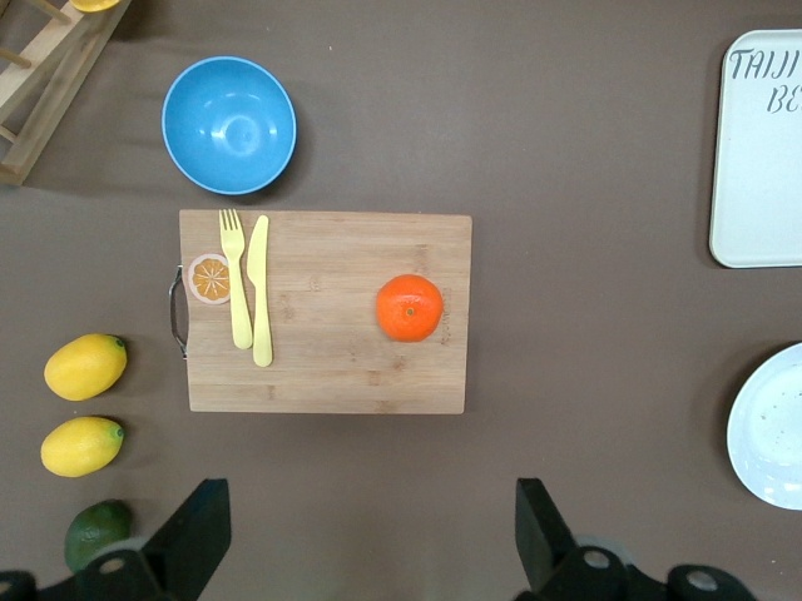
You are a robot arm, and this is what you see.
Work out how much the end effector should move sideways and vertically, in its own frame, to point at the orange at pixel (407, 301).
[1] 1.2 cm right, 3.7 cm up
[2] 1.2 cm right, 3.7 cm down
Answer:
[1] 1.2 cm right, 3.7 cm up
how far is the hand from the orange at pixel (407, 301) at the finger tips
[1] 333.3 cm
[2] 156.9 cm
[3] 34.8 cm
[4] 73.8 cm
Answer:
[3] 34.8 cm
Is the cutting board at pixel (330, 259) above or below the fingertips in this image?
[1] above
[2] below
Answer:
[1] above
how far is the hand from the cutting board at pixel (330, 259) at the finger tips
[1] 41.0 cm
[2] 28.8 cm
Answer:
[1] 41.0 cm
